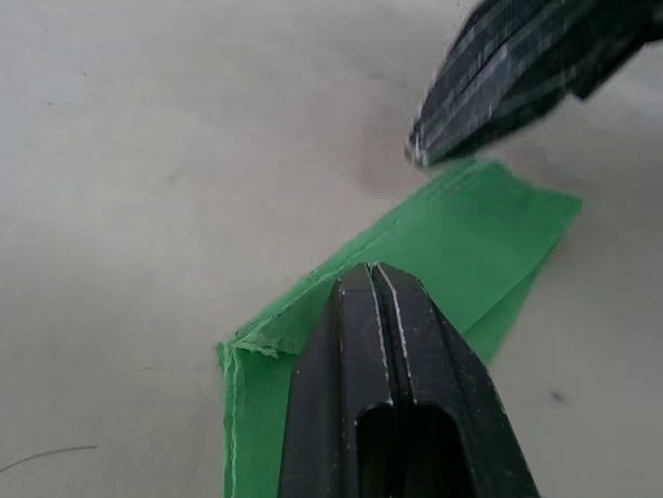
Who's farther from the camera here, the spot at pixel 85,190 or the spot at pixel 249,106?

the spot at pixel 249,106

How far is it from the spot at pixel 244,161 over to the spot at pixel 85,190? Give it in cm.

around 4.4 cm

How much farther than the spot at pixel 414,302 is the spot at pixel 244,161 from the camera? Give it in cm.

around 5.9 cm

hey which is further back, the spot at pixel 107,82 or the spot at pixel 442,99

the spot at pixel 107,82

